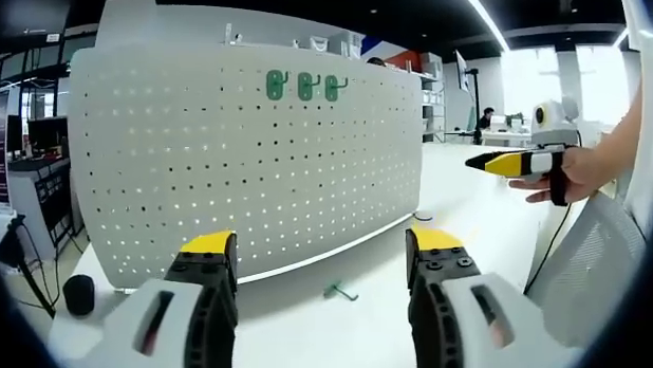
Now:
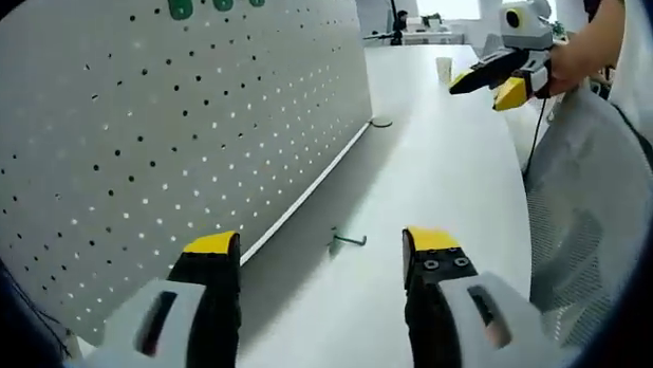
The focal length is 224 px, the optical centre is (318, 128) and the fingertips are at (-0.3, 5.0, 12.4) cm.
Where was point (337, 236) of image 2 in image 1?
[337, 287]
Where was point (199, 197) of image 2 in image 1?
[248, 218]
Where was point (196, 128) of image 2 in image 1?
[263, 173]
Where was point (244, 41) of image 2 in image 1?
[315, 125]
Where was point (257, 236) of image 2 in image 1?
[276, 266]
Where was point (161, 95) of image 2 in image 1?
[245, 144]
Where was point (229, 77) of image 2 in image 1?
[298, 148]
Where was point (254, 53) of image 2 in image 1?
[321, 135]
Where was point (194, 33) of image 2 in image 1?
[280, 111]
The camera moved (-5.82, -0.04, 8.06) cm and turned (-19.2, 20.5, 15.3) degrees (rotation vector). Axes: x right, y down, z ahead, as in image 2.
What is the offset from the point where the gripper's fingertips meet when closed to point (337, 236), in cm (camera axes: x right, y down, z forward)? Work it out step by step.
In image 1: (337, 287)
Lens distortion: too large to triangulate
Depth: about 26.9 cm
Right of the camera: about 2.5 cm
Down from the camera: about 14.0 cm
From the fingertips = (right, down, depth) - fingertips = (2.5, 14.0, 26.9) - (-0.3, 5.0, 12.4) = (2.8, 9.0, 14.5) cm
Is that point where the fingertips would close? no
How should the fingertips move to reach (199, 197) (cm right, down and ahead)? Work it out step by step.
In image 1: (248, 218)
Lens distortion: too large to triangulate
Depth: about 20.1 cm
Right of the camera: about -12.5 cm
Down from the camera: about 7.1 cm
From the fingertips = (right, down, depth) - fingertips = (-12.5, 7.1, 20.1) - (-0.3, 5.0, 12.4) = (-12.2, 2.1, 7.7) cm
Is that point where the fingertips would close? no
